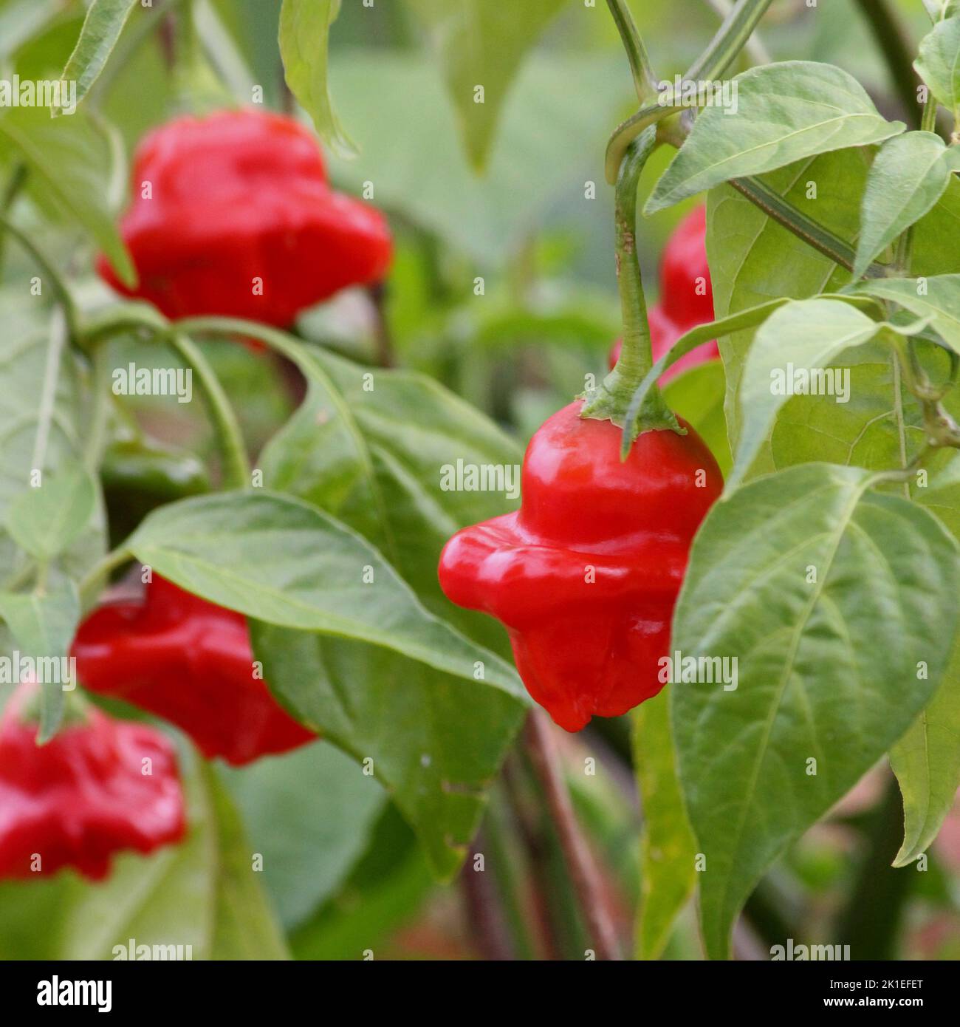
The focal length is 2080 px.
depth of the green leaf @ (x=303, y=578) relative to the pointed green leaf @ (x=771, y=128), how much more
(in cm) 7.1cm
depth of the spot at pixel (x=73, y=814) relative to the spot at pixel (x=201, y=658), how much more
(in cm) 7.6cm
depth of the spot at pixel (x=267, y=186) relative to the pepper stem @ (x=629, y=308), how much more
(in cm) 20.6cm
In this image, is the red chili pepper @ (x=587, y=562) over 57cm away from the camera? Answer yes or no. no
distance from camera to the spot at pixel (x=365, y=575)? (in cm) 36.8cm
